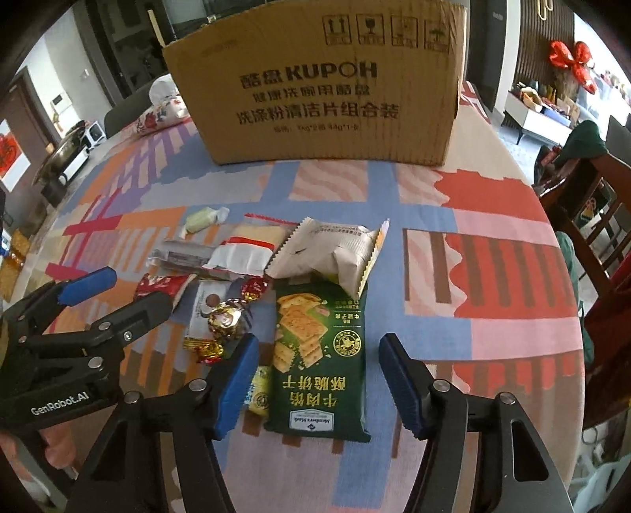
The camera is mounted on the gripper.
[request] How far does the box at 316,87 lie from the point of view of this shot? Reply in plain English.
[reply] 14.1 centimeters or so.
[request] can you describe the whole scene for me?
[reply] a table with a colorful patterned cloth has a small pile of wrapped snacks and candies in the middle, with a cardboard box behind them. black gripper jaws with blue tips reach in from the bottom and left. there's a wooden chair on the right and a room with furniture in the background.
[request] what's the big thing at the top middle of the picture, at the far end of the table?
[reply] it's a brown cardboard box with printing on it.
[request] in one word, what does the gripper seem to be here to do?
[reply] grasping
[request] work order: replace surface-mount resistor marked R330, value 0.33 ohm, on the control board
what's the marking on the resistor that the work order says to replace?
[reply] it's marked R330
